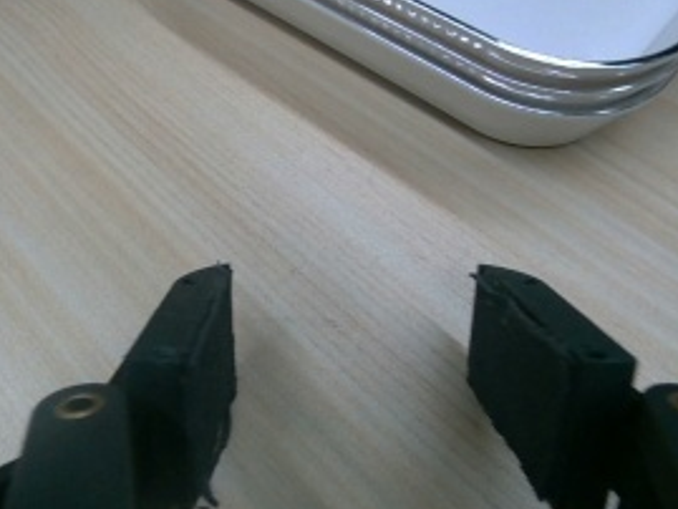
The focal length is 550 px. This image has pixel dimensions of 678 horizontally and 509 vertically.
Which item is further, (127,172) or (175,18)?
(175,18)

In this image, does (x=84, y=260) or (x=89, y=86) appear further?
(x=89, y=86)

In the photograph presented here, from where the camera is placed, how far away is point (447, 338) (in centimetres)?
11.7

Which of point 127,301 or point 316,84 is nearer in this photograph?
point 127,301

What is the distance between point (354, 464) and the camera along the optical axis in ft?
0.34

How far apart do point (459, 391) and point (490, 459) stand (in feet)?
0.04

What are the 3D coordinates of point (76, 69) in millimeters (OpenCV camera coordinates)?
(-76, -53, 154)

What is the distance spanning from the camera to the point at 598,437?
7.1 cm

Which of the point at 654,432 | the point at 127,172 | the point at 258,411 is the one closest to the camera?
the point at 654,432

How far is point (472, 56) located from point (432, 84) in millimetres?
15

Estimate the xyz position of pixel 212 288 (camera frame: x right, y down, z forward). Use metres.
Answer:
(-0.020, 0.005, 0.085)

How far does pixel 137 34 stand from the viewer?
0.16 metres

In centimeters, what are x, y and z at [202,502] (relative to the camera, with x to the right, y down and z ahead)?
(-2.5, 4.6, 9.9)

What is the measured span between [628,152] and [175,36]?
5.09 inches

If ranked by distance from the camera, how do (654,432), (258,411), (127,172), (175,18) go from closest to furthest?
1. (654,432)
2. (258,411)
3. (127,172)
4. (175,18)

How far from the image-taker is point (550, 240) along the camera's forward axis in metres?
0.13

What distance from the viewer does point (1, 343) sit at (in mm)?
113

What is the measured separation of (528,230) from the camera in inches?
5.13

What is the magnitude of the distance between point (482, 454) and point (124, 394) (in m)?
0.07

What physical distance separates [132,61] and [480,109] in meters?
0.10

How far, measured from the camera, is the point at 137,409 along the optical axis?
66 millimetres

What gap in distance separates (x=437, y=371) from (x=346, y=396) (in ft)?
0.06

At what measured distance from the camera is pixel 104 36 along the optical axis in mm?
161
